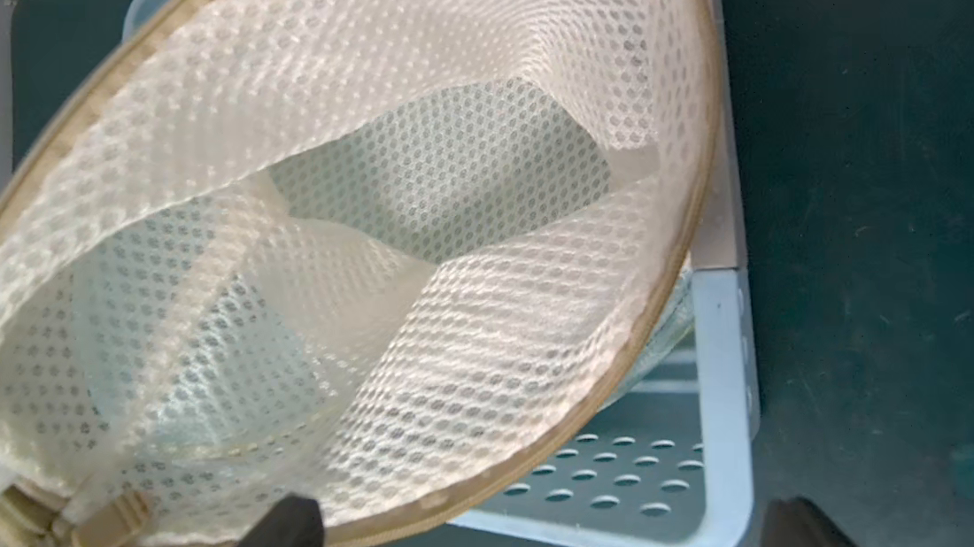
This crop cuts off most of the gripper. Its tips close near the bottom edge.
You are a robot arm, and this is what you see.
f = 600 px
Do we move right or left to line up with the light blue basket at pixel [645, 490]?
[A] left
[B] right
B
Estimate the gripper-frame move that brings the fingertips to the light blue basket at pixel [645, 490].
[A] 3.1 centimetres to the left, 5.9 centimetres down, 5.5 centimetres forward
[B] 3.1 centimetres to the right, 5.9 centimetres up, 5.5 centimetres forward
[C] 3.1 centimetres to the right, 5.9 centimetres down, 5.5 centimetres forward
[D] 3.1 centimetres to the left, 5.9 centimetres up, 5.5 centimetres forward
C
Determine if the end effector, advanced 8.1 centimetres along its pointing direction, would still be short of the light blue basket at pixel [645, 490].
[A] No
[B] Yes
A
